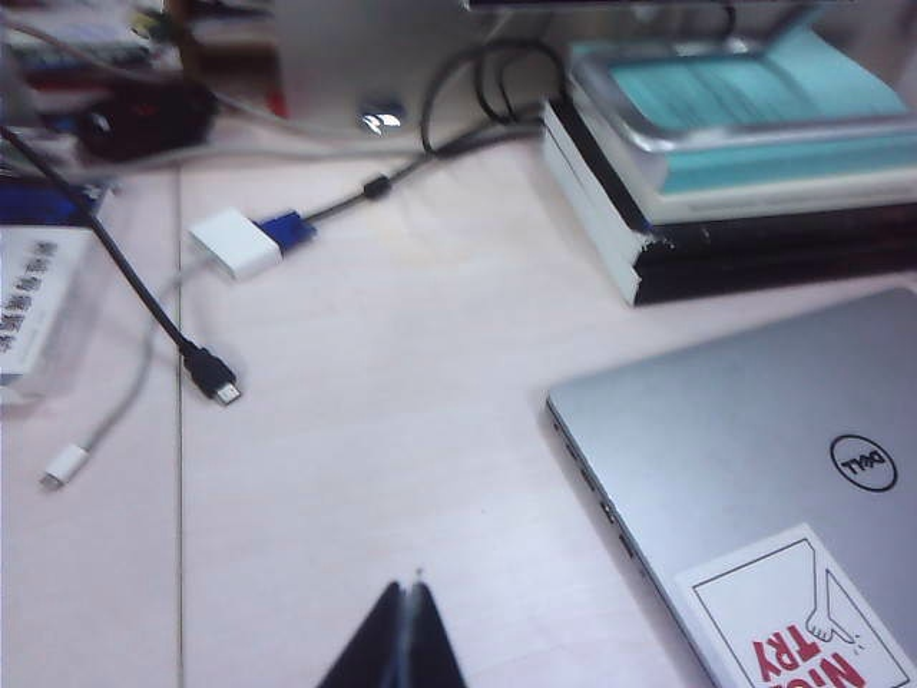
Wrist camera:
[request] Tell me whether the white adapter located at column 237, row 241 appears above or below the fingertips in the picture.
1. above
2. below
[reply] 1. above
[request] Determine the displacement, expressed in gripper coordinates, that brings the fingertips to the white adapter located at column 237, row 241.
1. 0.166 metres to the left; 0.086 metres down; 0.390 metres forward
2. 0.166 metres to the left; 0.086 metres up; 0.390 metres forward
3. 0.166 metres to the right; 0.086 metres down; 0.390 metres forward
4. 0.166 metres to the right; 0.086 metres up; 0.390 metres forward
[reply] 1. 0.166 metres to the left; 0.086 metres down; 0.390 metres forward
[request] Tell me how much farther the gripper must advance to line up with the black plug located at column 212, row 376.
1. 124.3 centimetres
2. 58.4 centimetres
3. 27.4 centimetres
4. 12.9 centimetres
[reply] 3. 27.4 centimetres
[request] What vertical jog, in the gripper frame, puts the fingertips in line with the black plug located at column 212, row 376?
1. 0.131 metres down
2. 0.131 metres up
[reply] 1. 0.131 metres down
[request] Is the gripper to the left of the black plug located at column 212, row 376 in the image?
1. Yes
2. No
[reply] 2. No
